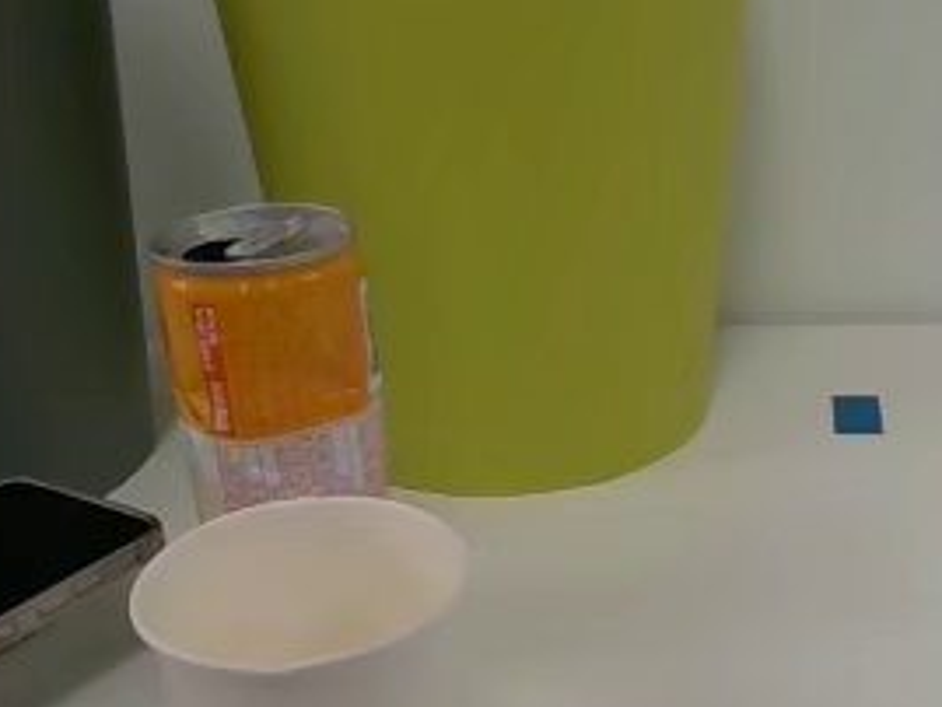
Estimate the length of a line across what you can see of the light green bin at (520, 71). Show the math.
True size ≈ 16.6 cm
Edge pixels: (255, 151), (734, 128)
Apparent size = √((734 − 255)² + (151 − 128)²) = 480 px
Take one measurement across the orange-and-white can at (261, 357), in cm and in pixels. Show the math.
True size ≈ 5.1 cm
Edge pixels: (168, 373), (368, 339)
Apparent size = √((368 − 168)² + (373 − 339)²) = 203 px
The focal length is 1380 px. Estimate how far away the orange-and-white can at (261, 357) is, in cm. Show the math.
Depth = focal length × true size / apparent size = 1380 × 5.1 / 203 = 34.7 cm
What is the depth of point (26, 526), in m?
0.415
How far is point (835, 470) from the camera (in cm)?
50.3
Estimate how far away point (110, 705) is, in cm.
39.8
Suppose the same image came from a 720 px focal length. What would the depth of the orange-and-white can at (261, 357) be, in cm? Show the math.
Depth = focal length × true size / apparent size = 720 × 5.1 / 203 = 18.1 cm
